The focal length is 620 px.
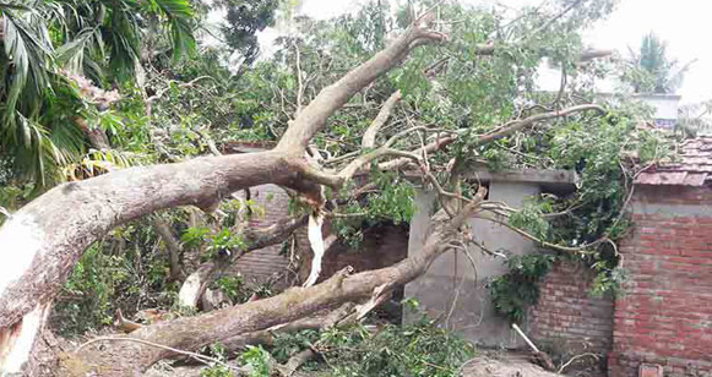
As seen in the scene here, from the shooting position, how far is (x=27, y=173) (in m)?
5.35

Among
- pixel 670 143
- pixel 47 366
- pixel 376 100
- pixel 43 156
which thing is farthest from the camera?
pixel 376 100

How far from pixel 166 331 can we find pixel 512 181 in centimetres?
548

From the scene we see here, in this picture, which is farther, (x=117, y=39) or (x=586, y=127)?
(x=586, y=127)

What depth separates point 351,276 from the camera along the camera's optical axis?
21.2 feet

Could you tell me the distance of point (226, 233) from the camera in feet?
24.5

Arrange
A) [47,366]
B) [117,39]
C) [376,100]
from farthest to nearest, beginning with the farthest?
[376,100]
[117,39]
[47,366]

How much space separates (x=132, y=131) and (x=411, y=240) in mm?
4194

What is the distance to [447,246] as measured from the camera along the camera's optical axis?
7691mm

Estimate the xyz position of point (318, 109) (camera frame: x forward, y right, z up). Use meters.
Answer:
(5.69, -0.35, 0.72)

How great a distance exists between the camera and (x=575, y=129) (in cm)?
792

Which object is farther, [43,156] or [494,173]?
[494,173]

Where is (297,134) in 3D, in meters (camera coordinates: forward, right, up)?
(5.40, -0.51, 0.47)

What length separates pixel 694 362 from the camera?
263 inches

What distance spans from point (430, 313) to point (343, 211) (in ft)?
6.07

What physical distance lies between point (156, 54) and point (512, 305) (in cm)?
751

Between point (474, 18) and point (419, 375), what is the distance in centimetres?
345

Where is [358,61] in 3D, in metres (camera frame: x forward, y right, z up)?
(8.61, 0.03, 1.75)

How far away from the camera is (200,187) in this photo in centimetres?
416

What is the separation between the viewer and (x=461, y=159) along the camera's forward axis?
25.6 feet

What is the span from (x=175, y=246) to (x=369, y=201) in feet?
8.86

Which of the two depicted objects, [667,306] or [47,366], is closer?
[47,366]

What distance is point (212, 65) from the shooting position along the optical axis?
12043 millimetres
